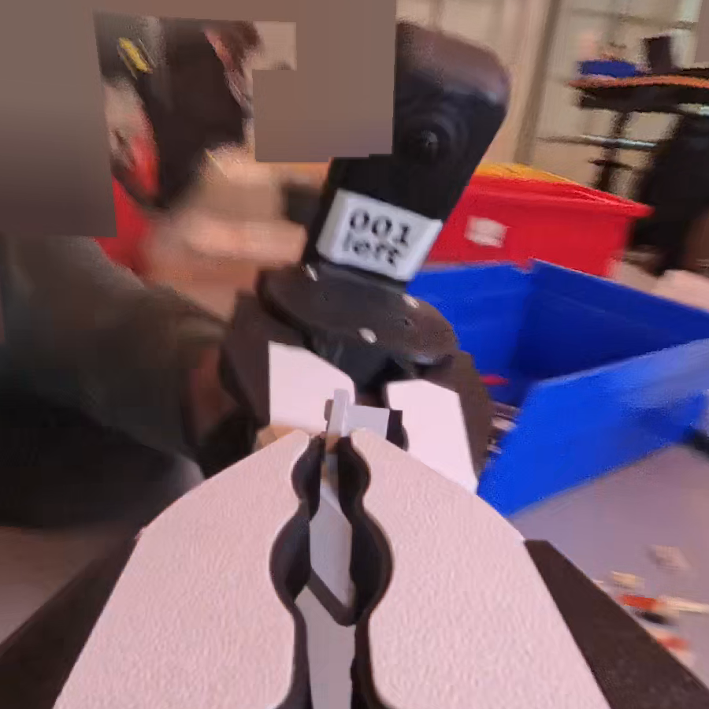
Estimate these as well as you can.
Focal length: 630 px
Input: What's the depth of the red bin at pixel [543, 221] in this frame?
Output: 37.9 inches, roughly.
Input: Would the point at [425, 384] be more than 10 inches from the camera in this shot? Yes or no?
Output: No
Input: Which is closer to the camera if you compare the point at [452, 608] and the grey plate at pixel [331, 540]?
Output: Pretty sure it's the point at [452, 608].
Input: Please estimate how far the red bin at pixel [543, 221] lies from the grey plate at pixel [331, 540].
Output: That's roughly 35.1 inches.
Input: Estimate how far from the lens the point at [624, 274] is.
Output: Roughly 41.5 inches.
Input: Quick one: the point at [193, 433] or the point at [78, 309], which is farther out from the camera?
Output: The point at [78, 309] is the more distant one.
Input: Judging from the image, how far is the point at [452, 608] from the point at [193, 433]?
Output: Close to 9.7 inches.
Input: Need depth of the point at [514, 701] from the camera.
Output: About 2.6 inches.
